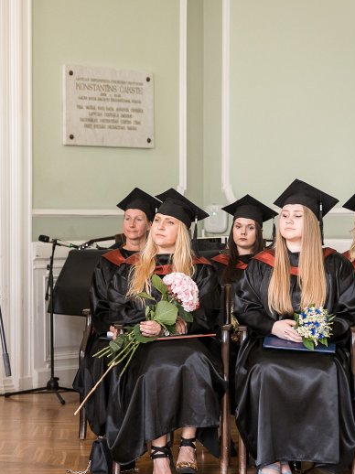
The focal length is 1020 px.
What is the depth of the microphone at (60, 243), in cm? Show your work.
Edge pixels: (38, 236), (78, 248)
True size parallel to the image plane: about 33.4 cm
Size in pixels = sqrt((78 - 38)^2 + (248 - 236)^2) = 42 px
Depth = focal length * true size / size in pixels = 1020 * 33.4 / 42 = 811.1 cm
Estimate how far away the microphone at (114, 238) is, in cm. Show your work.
Edge pixels: (80, 246), (124, 238)
True size parallel to the image plane: about 34.8 cm
Size in pixels = sqrt((124 - 80)^2 + (246 - 238)^2) = 45 px
Depth = focal length * true size / size in pixels = 1020 * 34.8 / 45 = 788.8 cm
